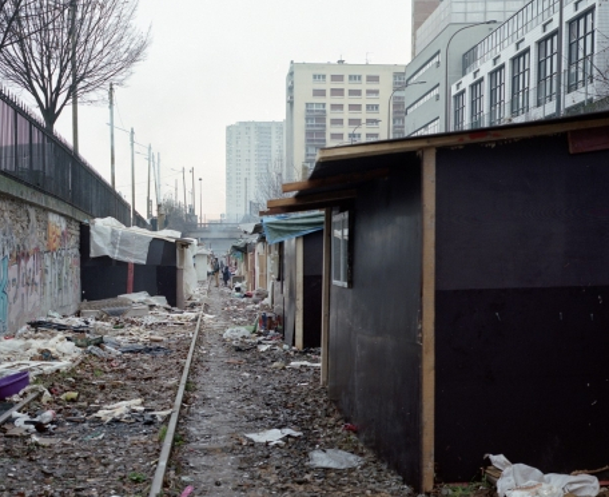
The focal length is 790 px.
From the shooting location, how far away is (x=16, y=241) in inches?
655

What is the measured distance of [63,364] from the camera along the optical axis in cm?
1284

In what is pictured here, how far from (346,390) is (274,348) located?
8031mm

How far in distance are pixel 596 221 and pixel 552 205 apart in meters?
0.39

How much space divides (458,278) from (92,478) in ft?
12.2

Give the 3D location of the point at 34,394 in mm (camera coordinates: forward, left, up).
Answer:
(10589, 3575, -1931)

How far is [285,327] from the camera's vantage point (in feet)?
62.0

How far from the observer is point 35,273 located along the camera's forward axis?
18.6 m

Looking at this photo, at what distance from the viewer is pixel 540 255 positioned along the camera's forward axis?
6550mm

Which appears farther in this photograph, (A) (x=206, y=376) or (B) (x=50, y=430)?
(A) (x=206, y=376)

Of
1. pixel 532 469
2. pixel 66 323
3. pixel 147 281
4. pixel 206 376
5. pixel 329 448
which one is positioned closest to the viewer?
pixel 532 469

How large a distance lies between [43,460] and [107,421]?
1.85m

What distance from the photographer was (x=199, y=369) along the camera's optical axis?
14642 mm

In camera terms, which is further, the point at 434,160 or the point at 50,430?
the point at 50,430

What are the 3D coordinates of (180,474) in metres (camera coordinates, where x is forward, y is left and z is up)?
(7.31, 1.12, -2.06)

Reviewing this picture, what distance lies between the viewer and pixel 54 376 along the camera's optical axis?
1224 cm

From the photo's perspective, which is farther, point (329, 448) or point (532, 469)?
point (329, 448)

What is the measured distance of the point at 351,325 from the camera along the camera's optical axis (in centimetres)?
951

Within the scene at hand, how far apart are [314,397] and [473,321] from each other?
5.49m

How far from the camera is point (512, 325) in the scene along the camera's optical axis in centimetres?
652

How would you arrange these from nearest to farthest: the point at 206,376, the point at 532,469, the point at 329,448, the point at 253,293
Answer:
1. the point at 532,469
2. the point at 329,448
3. the point at 206,376
4. the point at 253,293

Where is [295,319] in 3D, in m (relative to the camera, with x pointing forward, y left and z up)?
(16.84, 0.18, -1.51)

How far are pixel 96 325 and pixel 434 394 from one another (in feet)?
51.2
